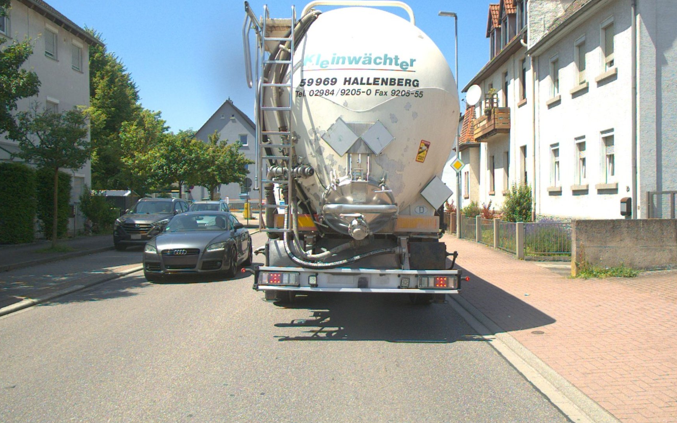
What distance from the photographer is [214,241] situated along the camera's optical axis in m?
13.2

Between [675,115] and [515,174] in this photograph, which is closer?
[675,115]

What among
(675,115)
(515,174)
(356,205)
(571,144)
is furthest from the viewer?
(515,174)

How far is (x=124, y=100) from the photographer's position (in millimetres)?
48608

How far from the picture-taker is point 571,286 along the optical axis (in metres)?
10.7

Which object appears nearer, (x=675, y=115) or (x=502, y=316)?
(x=502, y=316)

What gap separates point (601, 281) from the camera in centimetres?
1110

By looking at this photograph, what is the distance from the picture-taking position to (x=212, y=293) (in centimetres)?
1085

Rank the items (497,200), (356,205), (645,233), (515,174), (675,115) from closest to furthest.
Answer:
(356,205)
(645,233)
(675,115)
(515,174)
(497,200)

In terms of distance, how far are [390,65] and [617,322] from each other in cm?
402

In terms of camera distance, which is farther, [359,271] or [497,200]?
[497,200]

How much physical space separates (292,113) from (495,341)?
10.9ft

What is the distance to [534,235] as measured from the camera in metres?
17.4

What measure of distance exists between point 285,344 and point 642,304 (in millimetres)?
5026

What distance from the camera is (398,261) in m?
7.54

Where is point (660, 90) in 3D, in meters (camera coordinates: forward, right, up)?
(15.40, 7.99, 2.87)

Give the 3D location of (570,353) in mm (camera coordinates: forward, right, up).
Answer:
(6438, 2381, -1388)

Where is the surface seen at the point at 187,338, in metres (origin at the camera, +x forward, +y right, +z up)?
(7.22, -1.70, -1.37)

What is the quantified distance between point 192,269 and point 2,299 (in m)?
3.55

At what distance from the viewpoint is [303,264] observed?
22.8 ft

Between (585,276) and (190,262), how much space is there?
7764mm

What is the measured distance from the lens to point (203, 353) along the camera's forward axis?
258 inches

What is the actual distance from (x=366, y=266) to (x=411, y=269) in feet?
1.81
